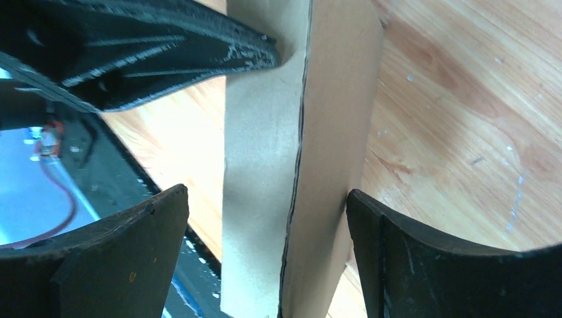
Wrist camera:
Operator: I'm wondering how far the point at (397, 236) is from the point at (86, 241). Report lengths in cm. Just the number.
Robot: 8.8
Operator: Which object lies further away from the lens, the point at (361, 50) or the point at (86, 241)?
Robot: point at (361, 50)
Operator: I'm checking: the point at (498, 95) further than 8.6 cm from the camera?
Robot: Yes
